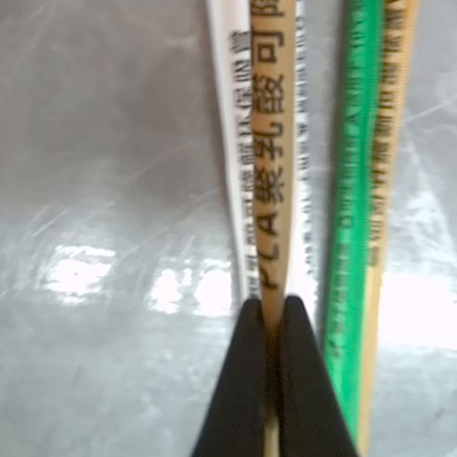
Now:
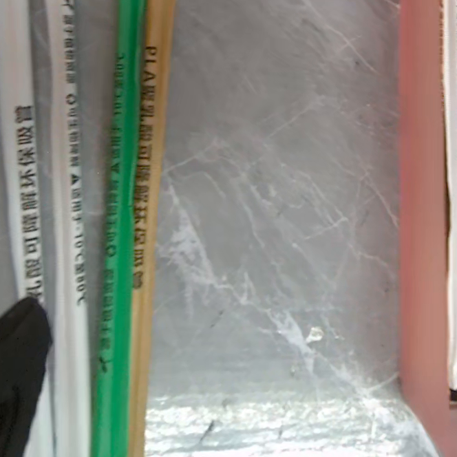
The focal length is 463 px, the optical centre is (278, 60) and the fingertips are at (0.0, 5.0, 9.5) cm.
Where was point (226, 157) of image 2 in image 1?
out of view
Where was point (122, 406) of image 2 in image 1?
[353, 394]
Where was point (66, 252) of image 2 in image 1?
[294, 221]
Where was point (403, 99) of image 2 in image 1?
out of view
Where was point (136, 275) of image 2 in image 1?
[372, 250]
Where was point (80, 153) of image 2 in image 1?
[308, 96]
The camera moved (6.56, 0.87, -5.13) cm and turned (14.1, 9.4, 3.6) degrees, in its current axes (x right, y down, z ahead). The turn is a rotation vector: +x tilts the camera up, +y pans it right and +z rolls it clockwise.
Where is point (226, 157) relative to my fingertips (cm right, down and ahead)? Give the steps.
Same point in image 1: out of view, so can't triangulate
Depth by eye ≈ 20.3 cm
Right of the camera ≈ -2.3 cm
Down from the camera ≈ 4.0 cm
From the fingertips = (right, down, depth) − fingertips = (-2.3, 4.0, 20.3) − (0.0, 5.0, 9.5) = (-2.3, -1.0, 10.8) cm
Between the fingers? no
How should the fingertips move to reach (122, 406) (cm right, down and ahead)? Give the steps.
Same point in image 1: (353, 394)
Lens distortion: small
Without the rotation = (353, 394) rotated by (-14.1, -9.4, -3.6) degrees = (315, 595)
Disparity in x = 315 − 122 = 193 px
Pixels from centre = 315 − 278 = 37 px
Depth = (focal length × move right − pixels from centre × move ahead) ÷ disparity = (463 × 6.56 − 37 × (-5.13)) ÷ 193 = (3037.28 − (-189.81)) ÷ 193 = 3227.09 ÷ 193 = 16.7 cm
Right of the camera ≈ -5.6 cm
Down from the camera ≈ 11.7 cm
From the fingertips = (right, down, depth) − fingertips = (-5.6, 11.7, 16.7) − (0.0, 5.0, 9.5) = (-5.6, 6.7, 7.2) cm
Between the fingers? no
